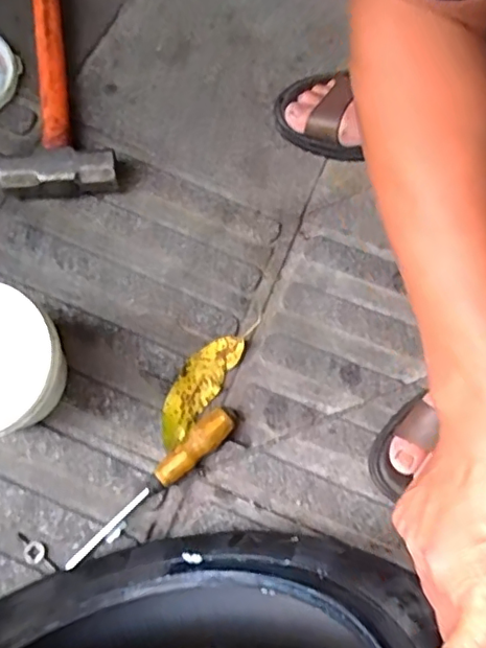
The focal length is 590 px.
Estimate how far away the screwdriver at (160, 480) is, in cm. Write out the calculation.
Opposite edges: (69, 570), (229, 410)
Physical size parallel to the image plane ≈ 21.5 cm
Size in the image = √((229 - 69)² + (570 - 410)²) = 226 px
Distance from the camera = focal length × physical size / size in the image = 590 × 21.5 / 226 = 56.1 cm
